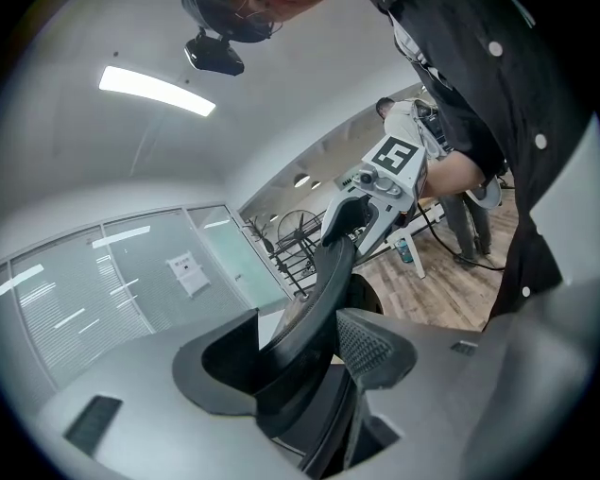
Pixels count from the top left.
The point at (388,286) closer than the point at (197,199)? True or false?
true

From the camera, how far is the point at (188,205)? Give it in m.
roughly 1.79 m

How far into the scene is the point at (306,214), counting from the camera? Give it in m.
roughly 2.33 m

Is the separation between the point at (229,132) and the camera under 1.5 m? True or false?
false

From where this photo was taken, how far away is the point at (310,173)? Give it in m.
roughly 2.90 m

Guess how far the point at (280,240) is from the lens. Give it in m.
roughly 2.43 m

